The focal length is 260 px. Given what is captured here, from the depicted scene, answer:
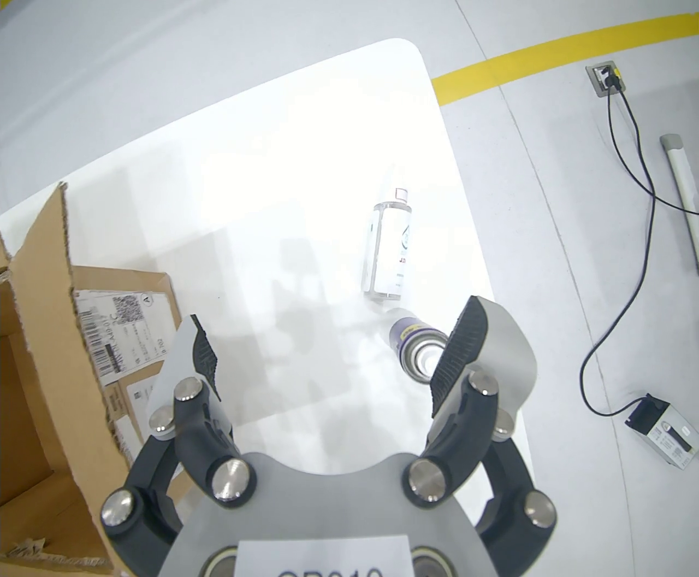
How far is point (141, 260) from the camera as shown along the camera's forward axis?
0.33 m

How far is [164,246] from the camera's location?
1.055 ft

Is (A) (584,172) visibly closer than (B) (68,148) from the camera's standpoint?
Yes

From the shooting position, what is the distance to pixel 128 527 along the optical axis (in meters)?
0.06

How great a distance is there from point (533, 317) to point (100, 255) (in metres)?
1.05

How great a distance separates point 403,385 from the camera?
303mm

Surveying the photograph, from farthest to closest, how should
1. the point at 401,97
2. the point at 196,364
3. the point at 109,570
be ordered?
the point at 401,97 → the point at 109,570 → the point at 196,364

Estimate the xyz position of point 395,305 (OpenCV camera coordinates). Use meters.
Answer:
(0.060, 0.017, 0.298)

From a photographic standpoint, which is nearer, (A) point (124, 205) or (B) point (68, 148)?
(A) point (124, 205)

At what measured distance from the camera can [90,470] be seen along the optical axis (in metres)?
0.16

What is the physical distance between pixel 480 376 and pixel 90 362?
21.5 cm

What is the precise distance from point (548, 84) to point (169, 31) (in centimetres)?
143.3

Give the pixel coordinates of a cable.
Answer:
(652,229)

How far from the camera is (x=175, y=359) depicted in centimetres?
9.2

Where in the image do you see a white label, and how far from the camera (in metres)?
[388,258], 0.256 metres

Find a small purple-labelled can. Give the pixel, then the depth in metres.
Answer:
[408,341], 0.203 metres

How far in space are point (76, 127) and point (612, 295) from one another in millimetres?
2120

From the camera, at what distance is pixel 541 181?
31.53 inches

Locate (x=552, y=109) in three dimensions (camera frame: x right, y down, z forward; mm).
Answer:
(699, -608, 789)

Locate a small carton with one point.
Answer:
(659, 428)

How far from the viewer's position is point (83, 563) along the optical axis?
0.19m
